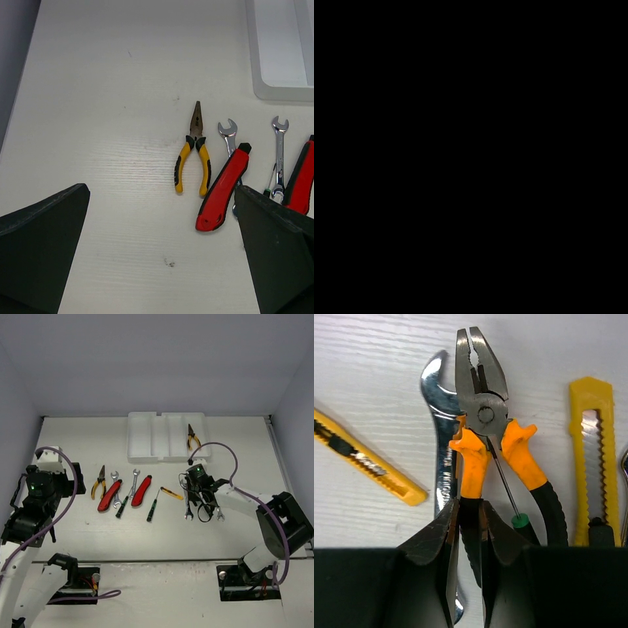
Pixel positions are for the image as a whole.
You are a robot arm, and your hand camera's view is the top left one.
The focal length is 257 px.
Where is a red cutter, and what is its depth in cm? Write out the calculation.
Location: (223, 190)
Opposite edges: (205, 231), (242, 143)
Span in the image = sqrt((242 - 205)^2 + (231 - 143)^2) = 95 px
True span: about 15.1 cm
Depth = focal length * true span / span in the image = 257 * 15.1 / 95 = 40.8 cm
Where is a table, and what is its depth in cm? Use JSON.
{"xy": [95, 79], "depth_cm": 46.2}
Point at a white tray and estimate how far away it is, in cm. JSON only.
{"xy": [291, 93], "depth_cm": 43.3}
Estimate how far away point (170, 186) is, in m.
0.403
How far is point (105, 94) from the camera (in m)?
0.452
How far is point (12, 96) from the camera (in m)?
0.473
